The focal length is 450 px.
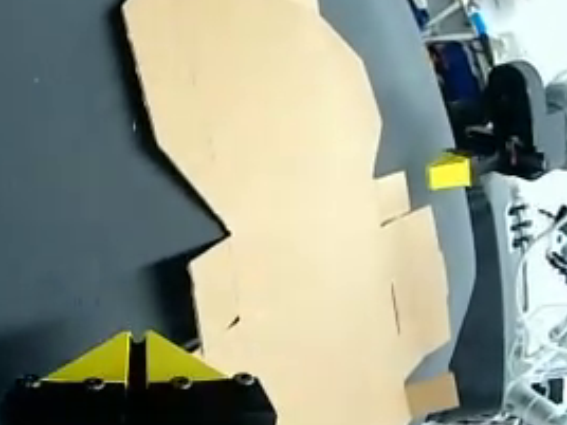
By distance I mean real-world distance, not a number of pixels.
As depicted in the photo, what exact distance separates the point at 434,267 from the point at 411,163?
115 mm

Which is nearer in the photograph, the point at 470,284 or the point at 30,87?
the point at 30,87

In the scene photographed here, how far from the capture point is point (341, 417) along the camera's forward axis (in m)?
0.26

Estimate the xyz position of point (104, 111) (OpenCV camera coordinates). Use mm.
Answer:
(-63, -36, 147)

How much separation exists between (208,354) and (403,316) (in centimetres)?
24.2

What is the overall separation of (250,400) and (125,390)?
25 mm

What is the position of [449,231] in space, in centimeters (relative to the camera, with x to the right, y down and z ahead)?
(23.0, 2.8, 58.1)

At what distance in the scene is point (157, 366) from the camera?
0.09m

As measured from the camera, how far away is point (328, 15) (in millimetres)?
353

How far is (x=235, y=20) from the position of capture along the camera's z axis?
8.95 inches

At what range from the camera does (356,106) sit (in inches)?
13.58

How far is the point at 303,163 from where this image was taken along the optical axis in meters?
0.26

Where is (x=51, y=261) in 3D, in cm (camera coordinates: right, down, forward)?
(-6.9, 1.6, 12.1)

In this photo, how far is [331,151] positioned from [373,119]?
97 mm

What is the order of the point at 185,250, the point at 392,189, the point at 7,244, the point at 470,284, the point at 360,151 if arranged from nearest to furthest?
the point at 7,244
the point at 185,250
the point at 360,151
the point at 392,189
the point at 470,284

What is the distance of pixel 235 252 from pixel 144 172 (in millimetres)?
56

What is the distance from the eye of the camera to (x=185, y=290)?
16.7 cm

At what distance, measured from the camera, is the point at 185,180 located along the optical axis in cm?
17.6

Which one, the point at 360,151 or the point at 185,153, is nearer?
the point at 185,153

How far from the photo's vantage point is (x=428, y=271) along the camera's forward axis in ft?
1.32

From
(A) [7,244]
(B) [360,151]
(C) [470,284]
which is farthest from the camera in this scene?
(C) [470,284]

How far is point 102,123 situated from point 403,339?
31.1cm

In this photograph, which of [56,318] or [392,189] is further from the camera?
[392,189]
